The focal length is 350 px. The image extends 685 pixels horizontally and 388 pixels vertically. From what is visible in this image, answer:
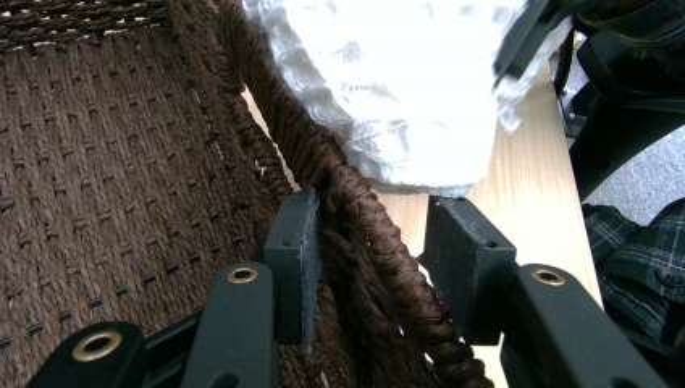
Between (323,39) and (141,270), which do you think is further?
(141,270)

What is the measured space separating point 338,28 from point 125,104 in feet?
0.65

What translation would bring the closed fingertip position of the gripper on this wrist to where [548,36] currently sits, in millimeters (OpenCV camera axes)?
(68, -67, 17)

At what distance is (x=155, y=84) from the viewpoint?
24.5cm

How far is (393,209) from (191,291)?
0.425 ft

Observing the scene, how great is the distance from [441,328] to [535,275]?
2.1cm

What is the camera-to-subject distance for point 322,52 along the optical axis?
89mm

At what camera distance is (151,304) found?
17.7cm

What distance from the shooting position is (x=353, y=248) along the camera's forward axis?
92 millimetres

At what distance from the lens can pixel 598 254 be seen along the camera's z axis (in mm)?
303

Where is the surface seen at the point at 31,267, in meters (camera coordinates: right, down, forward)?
(-0.158, 0.037, 0.176)

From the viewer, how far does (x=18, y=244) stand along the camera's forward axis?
18.1cm

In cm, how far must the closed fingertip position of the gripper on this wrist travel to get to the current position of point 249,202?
11.2

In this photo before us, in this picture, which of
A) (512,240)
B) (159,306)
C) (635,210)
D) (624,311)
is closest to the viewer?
(159,306)

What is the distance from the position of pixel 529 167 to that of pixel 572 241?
0.206 ft

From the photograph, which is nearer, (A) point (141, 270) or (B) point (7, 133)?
(A) point (141, 270)

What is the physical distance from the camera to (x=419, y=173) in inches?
3.99

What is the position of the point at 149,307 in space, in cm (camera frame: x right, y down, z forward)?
(-9.8, 5.7, 17.6)

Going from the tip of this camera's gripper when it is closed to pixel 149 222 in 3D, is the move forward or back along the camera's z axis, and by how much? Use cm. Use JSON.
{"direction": "forward", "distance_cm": 8.4}

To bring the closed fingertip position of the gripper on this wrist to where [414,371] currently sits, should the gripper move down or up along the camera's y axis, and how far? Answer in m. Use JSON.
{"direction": "down", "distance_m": 0.033}

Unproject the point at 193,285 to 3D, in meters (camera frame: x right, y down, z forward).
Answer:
(-0.079, 0.048, 0.185)

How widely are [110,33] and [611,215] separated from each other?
466 millimetres

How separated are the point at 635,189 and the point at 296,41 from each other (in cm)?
137.8

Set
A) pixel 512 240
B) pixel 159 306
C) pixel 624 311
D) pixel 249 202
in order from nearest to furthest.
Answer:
1. pixel 159 306
2. pixel 249 202
3. pixel 512 240
4. pixel 624 311

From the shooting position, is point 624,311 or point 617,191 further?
point 617,191

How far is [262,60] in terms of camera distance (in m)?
0.11

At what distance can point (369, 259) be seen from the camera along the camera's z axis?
85 mm
